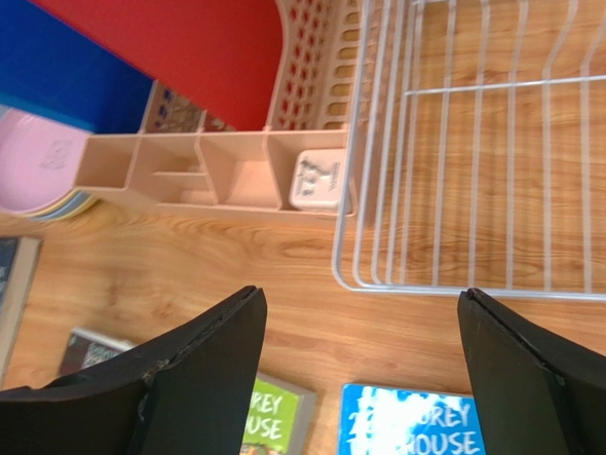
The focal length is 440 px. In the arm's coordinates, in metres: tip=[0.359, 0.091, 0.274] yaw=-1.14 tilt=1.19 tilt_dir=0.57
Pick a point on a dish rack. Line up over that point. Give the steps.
Dish rack: at (579, 151)
Where the gripper would land: (463, 344)
Gap right in the image ≈ 0.115 m
Gap up in the image ≈ 0.165 m
Image right, in the arm's axes = (cos(yaw), sin(yaw)) = (cos(-1.14), sin(-1.14)) = (0.418, -0.909)
Image up, in the arm's axes = (-sin(yaw), cos(yaw)) = (0.909, 0.418)
Move = gap right · image right + gap up · image up = 0.115 · (0.418, -0.909) + 0.165 · (0.909, 0.418) = (0.198, -0.036) m
Target = tip + move = (0.359, 0.091) + (0.198, -0.036) = (0.557, 0.055) m
Distance to move = √(0.198² + (-0.036)²) = 0.201 m
Lined up before the move (within 0.02 m)? 0.201 ≥ 0.02, so no
